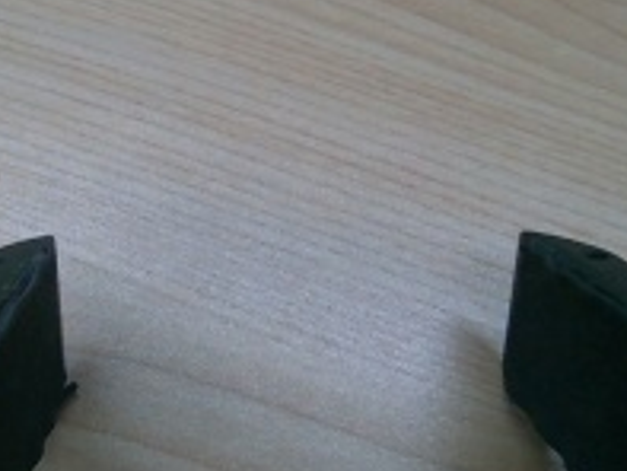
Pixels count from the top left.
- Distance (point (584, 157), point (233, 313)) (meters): 0.070
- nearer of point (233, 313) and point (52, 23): point (233, 313)
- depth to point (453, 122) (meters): 0.133
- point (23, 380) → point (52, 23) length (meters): 0.091
